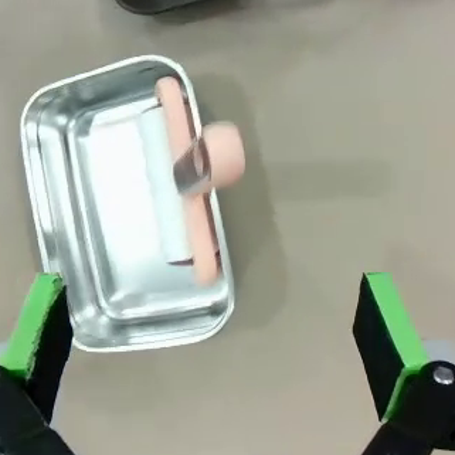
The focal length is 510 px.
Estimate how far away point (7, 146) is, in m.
0.407
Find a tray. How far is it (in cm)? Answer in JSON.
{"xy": [95, 143], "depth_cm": 38.9}
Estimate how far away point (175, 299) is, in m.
0.365
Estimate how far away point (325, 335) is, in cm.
34.6
